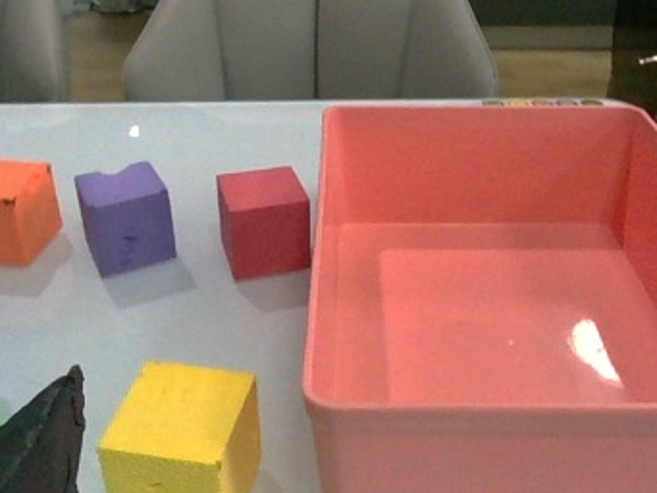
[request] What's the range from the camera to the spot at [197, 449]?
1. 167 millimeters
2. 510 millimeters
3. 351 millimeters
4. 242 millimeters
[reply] 3
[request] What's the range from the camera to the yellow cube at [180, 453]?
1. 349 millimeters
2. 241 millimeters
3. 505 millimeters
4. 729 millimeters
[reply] 1
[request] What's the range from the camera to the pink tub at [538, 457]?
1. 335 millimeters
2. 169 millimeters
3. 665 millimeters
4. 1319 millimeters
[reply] 1
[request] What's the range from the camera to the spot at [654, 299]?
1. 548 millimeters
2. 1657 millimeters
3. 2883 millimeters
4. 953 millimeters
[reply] 1
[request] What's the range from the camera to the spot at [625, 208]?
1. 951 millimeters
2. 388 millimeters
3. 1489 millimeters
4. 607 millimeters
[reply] 4
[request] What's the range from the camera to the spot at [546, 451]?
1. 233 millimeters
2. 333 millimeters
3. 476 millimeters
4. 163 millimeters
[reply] 2
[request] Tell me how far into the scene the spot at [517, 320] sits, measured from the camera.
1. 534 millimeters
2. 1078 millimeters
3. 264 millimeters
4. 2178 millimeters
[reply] 1
